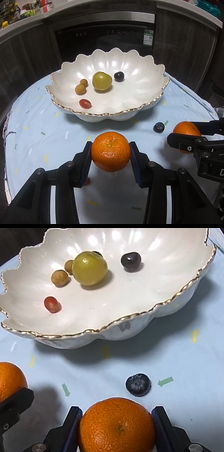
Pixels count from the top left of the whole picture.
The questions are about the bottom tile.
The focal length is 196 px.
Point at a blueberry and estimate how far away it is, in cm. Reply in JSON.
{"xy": [138, 384], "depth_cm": 17.1}
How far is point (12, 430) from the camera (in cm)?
18.8
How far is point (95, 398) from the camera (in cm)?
18.5
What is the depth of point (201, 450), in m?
0.071
